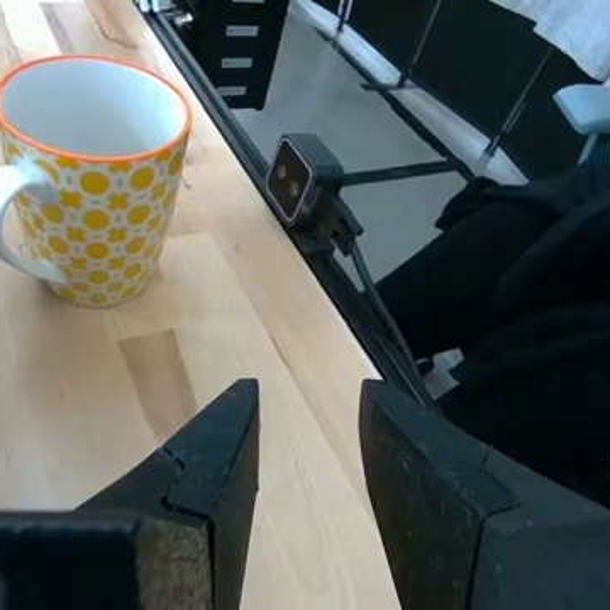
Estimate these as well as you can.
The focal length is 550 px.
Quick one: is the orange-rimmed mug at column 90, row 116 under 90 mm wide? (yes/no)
Yes.
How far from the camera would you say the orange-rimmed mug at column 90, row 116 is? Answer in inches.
10.9 in.
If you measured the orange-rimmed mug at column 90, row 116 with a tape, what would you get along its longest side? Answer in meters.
0.117 m.
